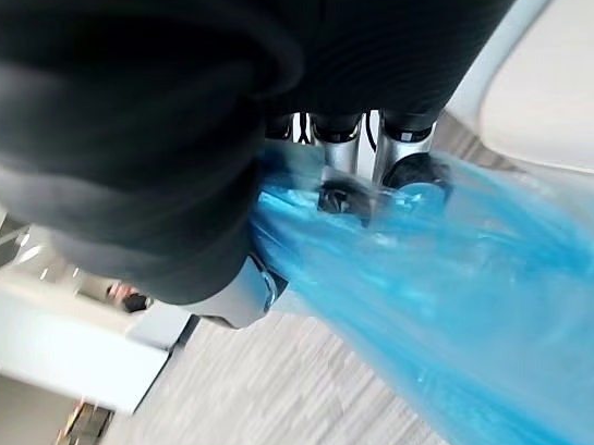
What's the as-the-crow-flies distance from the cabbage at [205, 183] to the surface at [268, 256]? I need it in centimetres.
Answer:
I can't tell, because I don't see any cabbage.
